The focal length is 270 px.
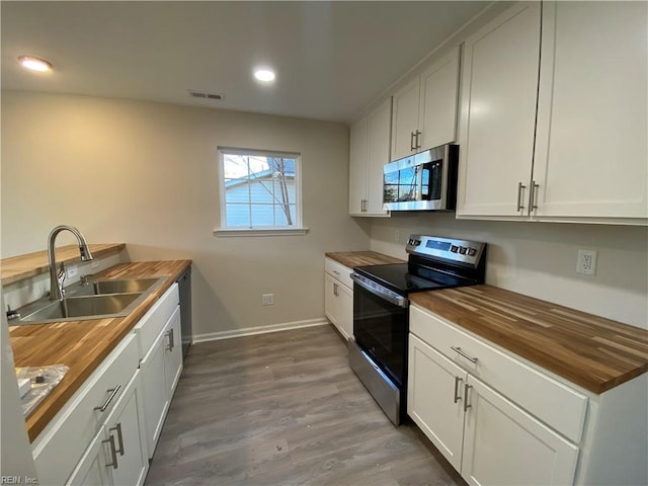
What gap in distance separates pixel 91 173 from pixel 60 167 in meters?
0.22

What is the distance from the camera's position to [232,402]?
1968 mm

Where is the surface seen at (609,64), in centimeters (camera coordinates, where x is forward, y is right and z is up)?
(99, 104, 65)

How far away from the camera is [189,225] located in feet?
8.96

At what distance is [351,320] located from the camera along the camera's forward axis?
2.48 meters

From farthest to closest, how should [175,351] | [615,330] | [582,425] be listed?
[175,351] → [615,330] → [582,425]

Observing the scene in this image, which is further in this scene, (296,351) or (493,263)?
(296,351)

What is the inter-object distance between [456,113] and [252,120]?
199 cm

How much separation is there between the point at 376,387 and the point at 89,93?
3.35 metres

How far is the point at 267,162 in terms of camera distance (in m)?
3.01

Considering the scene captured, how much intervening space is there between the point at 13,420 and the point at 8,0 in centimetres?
194

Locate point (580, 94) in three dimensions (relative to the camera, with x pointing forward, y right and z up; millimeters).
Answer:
(1072, 1012, 585)

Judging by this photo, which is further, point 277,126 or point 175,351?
point 277,126

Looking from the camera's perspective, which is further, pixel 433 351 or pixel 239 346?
pixel 239 346

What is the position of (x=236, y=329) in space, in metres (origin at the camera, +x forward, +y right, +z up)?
(2.98, -0.96, -0.95)

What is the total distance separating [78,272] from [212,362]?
1263 millimetres

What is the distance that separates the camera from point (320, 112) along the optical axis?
2.79 m

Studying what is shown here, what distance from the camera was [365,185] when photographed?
9.18 ft

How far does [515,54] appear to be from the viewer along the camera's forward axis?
1297 mm

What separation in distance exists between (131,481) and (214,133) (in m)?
2.63

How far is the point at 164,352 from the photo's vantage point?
173 cm

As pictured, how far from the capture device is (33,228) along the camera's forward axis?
2.35 metres

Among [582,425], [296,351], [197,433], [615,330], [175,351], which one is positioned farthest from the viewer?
[296,351]
